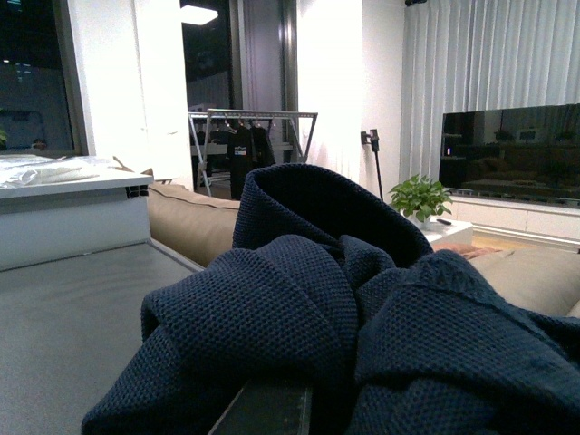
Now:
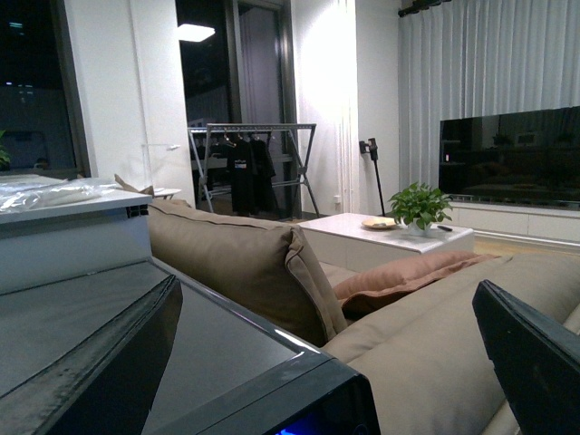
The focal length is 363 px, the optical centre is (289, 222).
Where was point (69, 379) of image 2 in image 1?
on the gripper
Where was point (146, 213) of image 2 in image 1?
[146, 194]
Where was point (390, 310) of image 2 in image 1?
hidden
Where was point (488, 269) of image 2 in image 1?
[490, 262]
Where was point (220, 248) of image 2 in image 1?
[221, 232]
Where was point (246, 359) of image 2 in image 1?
hidden
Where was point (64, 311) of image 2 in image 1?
[61, 289]
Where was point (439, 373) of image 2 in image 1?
hidden
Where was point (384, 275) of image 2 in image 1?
hidden
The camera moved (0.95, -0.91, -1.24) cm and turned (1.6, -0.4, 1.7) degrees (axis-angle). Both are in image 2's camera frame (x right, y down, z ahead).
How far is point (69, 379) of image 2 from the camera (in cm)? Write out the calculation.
Same point in image 1: it moves with the camera, so can't triangulate
Depth ~ 6.3 cm
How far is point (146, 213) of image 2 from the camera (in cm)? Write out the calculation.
Same point in image 1: (146, 194)
Lens distortion: small
Corrected for the turn = (146, 194) rotated by (-1.6, 0.4, -1.7) degrees = (149, 208)
Shift in y = 208 - 213 = -5 px, too small to triangulate
Depth ~ 70.6 cm
